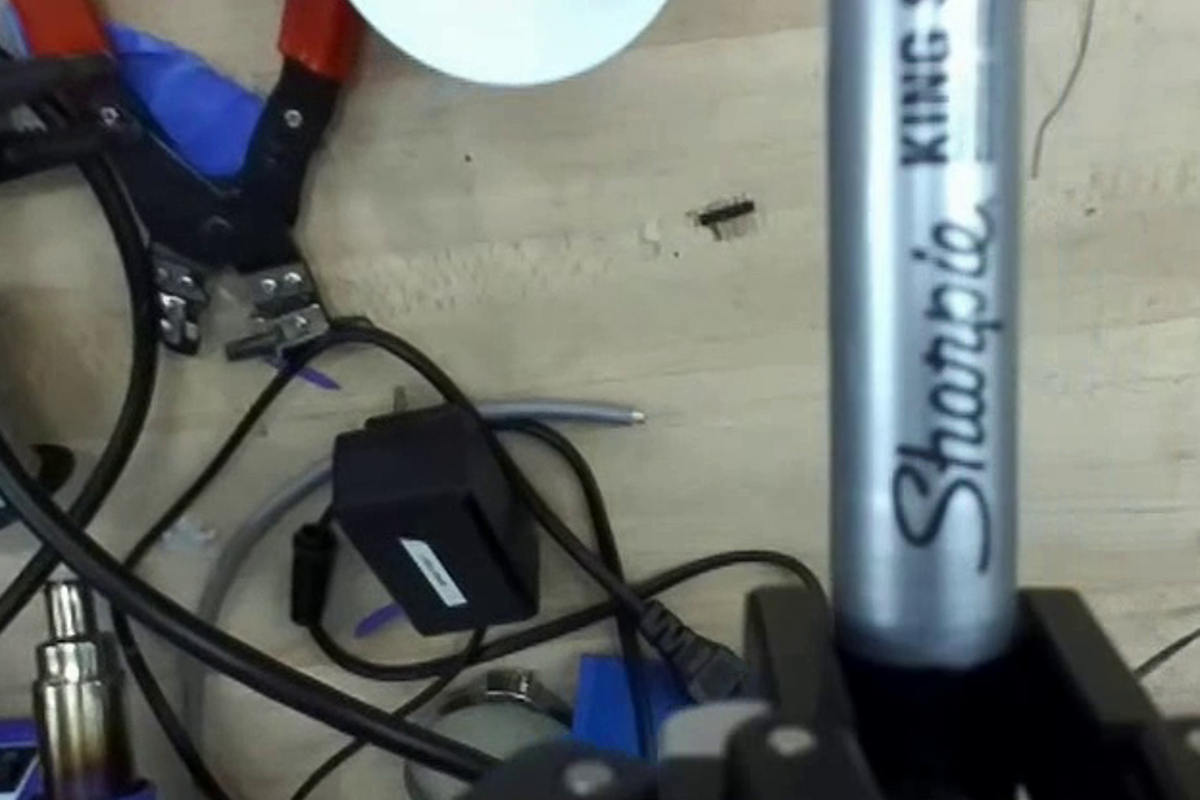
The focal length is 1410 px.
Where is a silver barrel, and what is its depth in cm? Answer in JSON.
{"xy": [925, 264], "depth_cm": 14.2}
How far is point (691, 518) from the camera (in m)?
0.43
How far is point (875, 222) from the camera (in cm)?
14.2
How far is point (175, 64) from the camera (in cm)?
35.8
